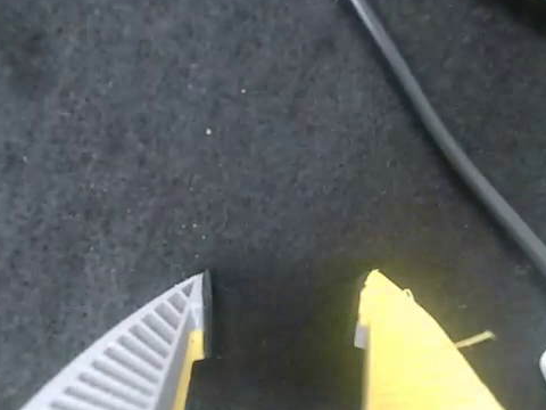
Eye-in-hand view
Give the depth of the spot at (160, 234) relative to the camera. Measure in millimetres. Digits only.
112
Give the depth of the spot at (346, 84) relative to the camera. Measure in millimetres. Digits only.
113
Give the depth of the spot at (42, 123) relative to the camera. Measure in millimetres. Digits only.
104
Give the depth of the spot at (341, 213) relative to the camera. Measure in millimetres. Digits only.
118
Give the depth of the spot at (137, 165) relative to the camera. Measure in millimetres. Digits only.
109
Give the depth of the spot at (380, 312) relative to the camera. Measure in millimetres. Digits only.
102
